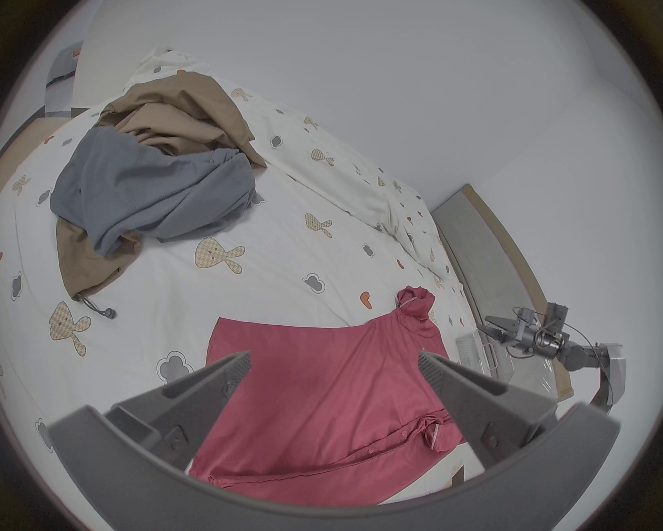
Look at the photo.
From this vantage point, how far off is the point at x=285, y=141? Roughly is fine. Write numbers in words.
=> fifty centimetres
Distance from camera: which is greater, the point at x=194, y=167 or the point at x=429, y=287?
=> the point at x=429, y=287
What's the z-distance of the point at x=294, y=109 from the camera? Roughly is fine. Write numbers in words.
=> sixty-seven centimetres
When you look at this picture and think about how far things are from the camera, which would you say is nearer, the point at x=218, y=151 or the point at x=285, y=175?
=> the point at x=218, y=151
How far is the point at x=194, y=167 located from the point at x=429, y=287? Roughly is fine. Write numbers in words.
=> seventy-eight centimetres
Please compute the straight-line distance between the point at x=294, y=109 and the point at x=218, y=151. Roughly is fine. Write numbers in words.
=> seventy-one centimetres
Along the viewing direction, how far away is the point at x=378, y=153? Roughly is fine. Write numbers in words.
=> ninety centimetres
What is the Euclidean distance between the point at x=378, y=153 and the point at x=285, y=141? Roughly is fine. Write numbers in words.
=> sixty-three centimetres
